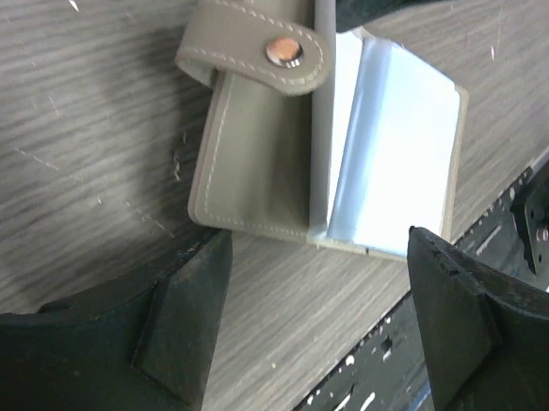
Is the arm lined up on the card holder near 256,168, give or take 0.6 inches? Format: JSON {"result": false}
